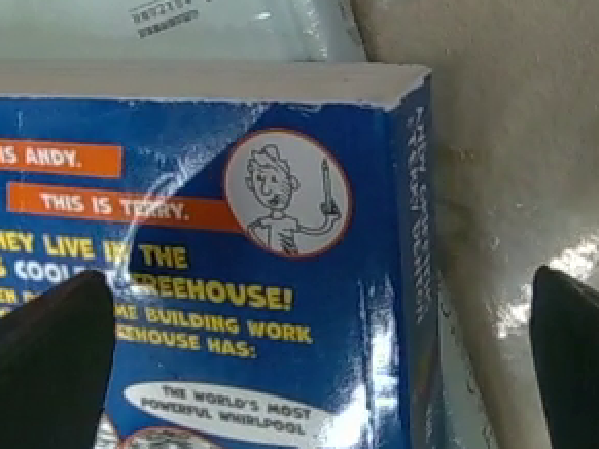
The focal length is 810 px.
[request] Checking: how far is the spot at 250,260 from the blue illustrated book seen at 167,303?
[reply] 0.022 meters
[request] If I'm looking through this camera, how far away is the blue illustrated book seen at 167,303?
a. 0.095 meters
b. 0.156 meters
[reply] b
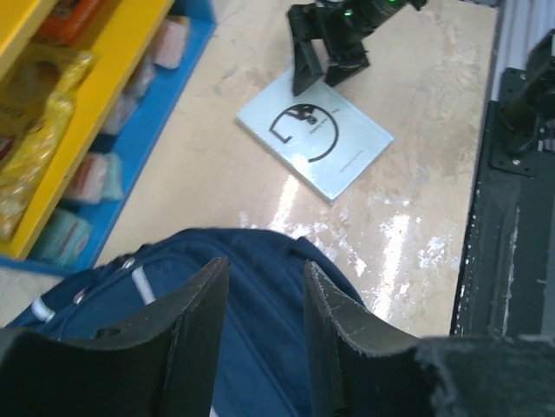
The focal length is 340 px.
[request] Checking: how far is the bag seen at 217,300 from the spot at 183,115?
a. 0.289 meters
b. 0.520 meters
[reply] b
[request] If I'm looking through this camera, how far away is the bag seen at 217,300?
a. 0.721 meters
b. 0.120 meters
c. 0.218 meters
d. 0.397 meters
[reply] b
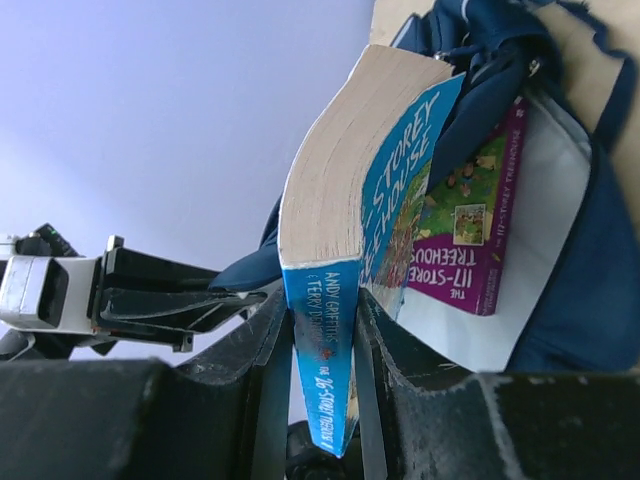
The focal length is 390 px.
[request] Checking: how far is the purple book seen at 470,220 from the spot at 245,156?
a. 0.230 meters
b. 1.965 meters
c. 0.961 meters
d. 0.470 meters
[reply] d
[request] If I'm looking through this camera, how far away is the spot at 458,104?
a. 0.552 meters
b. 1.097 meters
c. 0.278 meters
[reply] c
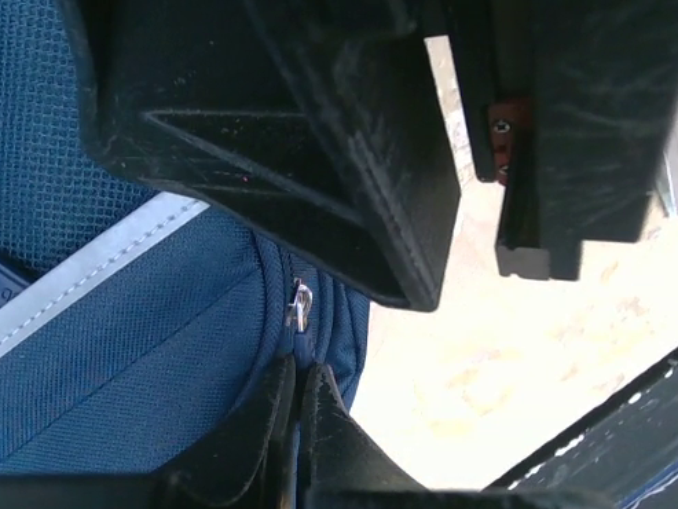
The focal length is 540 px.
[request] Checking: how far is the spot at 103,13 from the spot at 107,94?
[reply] 0.018 meters
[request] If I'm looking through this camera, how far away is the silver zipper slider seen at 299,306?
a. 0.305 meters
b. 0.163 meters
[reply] b
